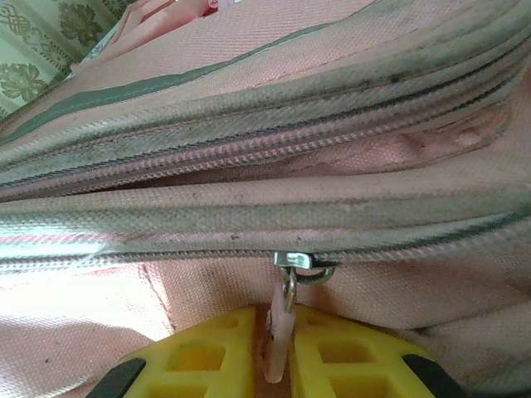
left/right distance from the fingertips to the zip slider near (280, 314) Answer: right by 2 mm
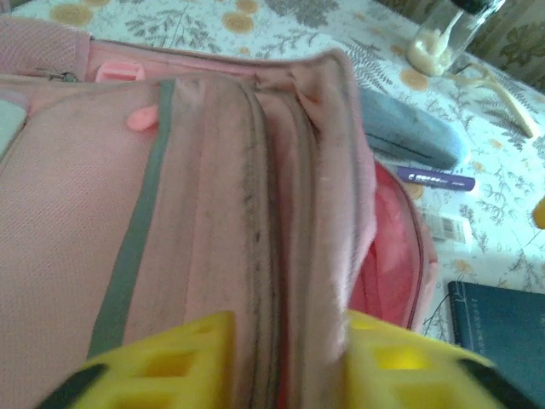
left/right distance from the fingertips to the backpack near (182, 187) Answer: left by 54 mm
